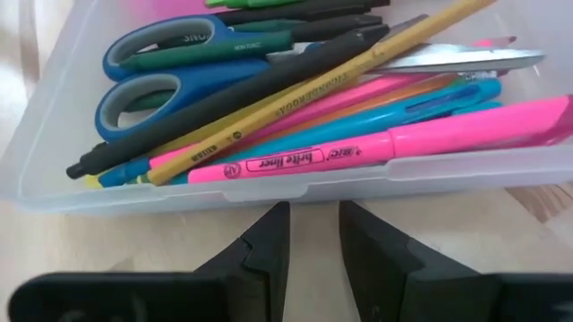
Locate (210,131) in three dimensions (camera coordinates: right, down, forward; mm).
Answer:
(-32, -13, 122)

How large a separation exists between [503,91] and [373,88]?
55mm

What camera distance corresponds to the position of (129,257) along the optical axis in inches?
4.96

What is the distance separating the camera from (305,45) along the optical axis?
13.0cm

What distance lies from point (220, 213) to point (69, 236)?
7.9 cm

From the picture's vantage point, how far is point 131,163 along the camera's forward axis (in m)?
0.12

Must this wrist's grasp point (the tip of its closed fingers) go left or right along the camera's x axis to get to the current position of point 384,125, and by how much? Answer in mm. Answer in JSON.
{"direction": "right", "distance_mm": 25}

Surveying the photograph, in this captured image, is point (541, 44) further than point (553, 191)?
Yes

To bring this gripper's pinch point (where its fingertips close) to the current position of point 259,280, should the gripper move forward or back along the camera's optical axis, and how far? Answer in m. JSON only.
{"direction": "back", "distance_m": 0.056}

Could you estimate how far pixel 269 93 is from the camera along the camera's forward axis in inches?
4.60

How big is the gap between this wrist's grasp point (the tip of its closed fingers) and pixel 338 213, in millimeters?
10

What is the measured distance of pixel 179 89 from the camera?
0.431ft

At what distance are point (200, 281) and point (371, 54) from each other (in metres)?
0.10

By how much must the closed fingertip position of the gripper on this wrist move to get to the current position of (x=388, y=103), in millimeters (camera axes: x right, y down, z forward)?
(28, -41, 1)

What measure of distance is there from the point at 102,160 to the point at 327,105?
3.90 inches

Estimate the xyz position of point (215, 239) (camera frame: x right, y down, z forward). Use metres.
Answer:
(-0.030, 0.032, 0.120)

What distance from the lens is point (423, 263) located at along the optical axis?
6.2 centimetres

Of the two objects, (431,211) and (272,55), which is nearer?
(431,211)

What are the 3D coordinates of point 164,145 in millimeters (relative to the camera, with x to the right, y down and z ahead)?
(-53, -8, 126)

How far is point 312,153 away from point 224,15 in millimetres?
97

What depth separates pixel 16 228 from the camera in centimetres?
14.9

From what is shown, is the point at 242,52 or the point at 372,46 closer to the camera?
the point at 372,46

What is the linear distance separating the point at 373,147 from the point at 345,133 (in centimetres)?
1.3

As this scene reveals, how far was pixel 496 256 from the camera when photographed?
9.4 cm

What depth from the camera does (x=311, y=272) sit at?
10.6 cm
